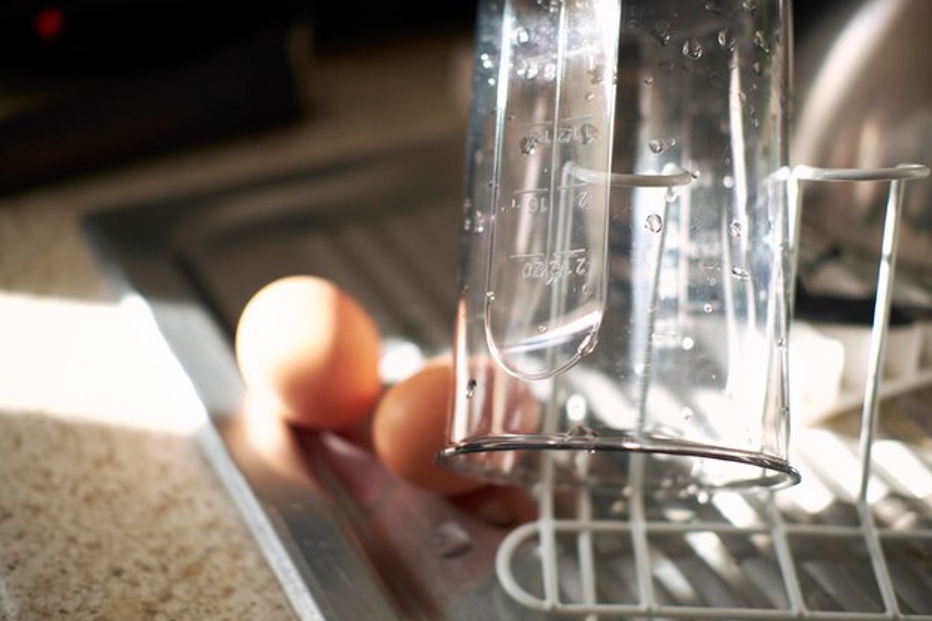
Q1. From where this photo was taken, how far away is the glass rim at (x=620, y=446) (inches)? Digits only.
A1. 17.5

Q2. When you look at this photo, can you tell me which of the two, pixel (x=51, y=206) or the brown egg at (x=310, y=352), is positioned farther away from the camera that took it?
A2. pixel (x=51, y=206)

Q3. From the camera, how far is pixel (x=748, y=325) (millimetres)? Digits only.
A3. 477

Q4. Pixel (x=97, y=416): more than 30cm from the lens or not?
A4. yes

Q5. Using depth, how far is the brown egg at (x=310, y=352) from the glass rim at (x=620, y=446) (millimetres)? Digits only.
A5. 109

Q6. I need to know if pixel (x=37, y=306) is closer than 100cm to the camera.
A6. yes

